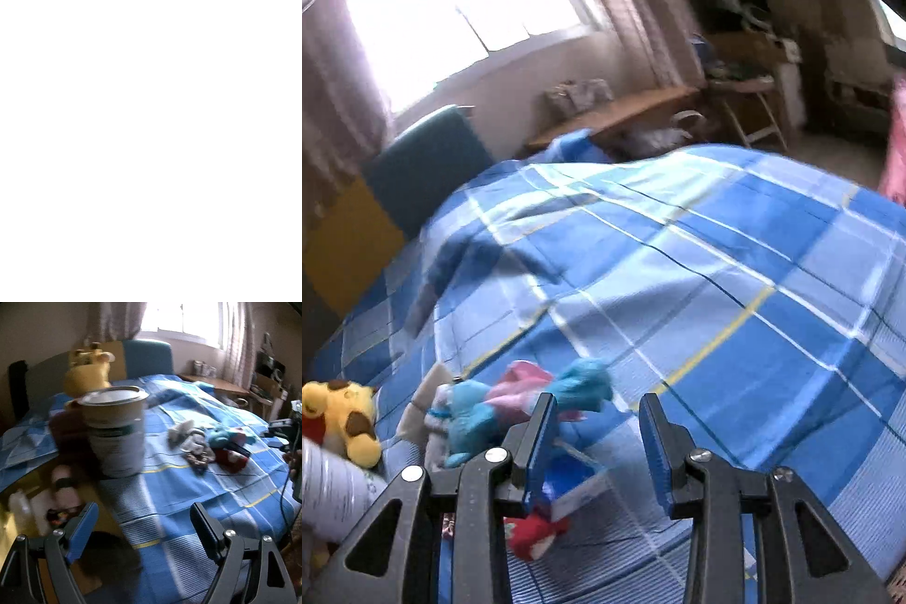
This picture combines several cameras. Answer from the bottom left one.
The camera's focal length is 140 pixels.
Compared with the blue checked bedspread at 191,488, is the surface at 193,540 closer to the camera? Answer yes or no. yes
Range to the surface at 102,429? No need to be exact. 227 millimeters
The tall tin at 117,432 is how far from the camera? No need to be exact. 233 millimeters
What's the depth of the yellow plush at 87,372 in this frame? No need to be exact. 244 millimeters
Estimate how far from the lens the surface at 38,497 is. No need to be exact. 220 millimeters
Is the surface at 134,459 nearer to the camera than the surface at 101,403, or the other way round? the surface at 101,403
